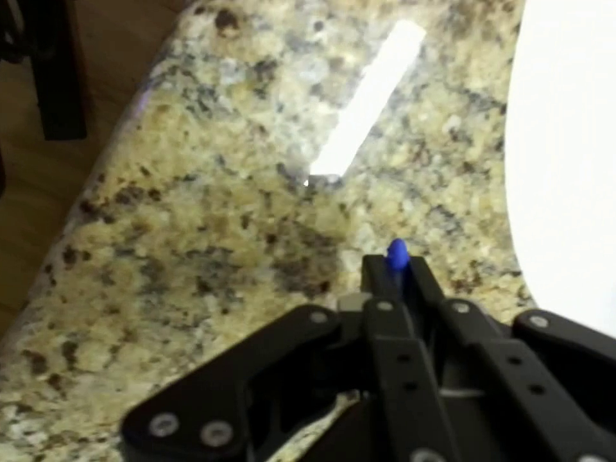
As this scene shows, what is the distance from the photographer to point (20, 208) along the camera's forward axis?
0.986 meters

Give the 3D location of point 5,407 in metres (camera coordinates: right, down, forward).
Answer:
(-0.122, 0.071, 0.191)

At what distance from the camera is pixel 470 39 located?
19.4 centimetres

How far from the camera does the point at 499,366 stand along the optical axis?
0.311ft

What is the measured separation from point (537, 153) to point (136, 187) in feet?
0.591

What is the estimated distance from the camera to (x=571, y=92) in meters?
0.219

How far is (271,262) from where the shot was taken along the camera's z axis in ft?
0.661

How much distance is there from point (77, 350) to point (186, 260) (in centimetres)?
5.7

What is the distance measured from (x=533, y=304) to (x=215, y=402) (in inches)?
8.19

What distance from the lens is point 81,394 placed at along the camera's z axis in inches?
7.75

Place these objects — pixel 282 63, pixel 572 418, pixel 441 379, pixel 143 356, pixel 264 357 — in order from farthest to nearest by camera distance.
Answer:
pixel 143 356 > pixel 282 63 > pixel 441 379 > pixel 264 357 > pixel 572 418

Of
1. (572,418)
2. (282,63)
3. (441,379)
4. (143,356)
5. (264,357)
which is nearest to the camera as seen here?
(572,418)

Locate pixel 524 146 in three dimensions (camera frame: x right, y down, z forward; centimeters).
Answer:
(10.1, -3.9, 21.9)

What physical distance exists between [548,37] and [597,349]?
153 millimetres

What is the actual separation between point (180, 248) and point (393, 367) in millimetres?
120

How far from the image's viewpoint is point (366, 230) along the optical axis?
0.208 m

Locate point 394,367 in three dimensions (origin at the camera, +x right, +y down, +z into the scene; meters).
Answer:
(0.017, 0.027, 0.094)

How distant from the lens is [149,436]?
0.081 metres

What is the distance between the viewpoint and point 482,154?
0.212 m

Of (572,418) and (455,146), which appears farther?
(455,146)

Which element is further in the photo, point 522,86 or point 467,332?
point 522,86

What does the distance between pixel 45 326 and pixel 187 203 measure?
2.90 inches

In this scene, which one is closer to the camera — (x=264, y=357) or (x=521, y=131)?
(x=264, y=357)
